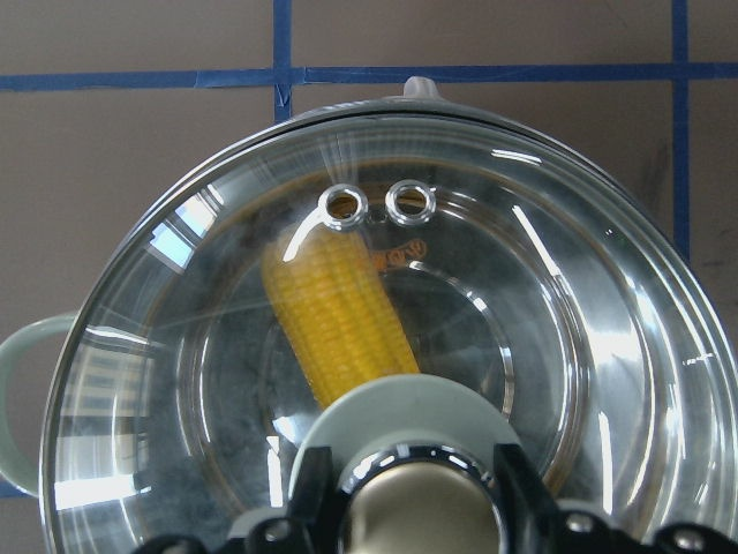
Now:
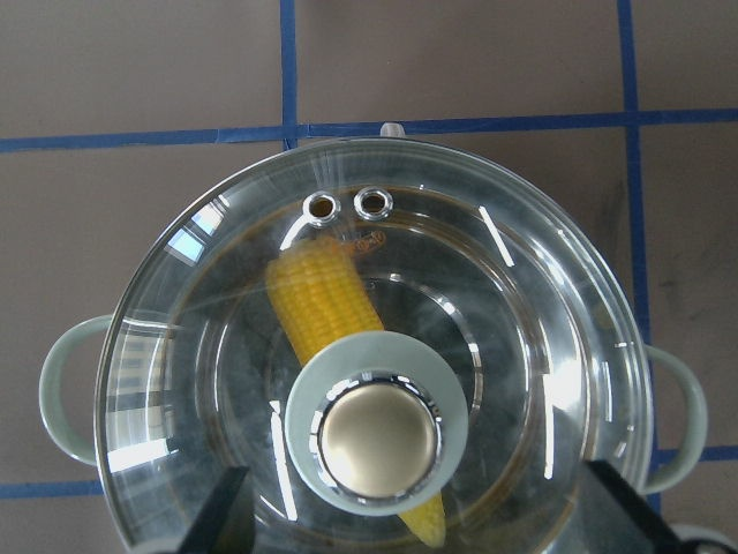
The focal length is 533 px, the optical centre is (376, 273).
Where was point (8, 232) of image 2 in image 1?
out of view
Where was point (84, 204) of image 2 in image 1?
[37, 159]
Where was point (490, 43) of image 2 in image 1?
out of view
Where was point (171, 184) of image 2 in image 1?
[141, 136]
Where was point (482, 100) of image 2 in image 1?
[510, 45]
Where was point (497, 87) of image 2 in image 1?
[528, 29]
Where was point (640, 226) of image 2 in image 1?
[685, 197]
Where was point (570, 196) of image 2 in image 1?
[607, 160]
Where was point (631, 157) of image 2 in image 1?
[678, 116]
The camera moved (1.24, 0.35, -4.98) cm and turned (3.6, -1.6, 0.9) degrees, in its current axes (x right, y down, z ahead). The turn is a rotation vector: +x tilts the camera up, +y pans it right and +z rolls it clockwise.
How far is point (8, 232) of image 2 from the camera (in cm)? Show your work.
In image 1: out of view, so can't triangulate
Estimated depth ≈ 36.1 cm
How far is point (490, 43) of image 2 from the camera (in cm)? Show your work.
In image 1: out of view, so can't triangulate
Estimated depth ≈ 37.3 cm
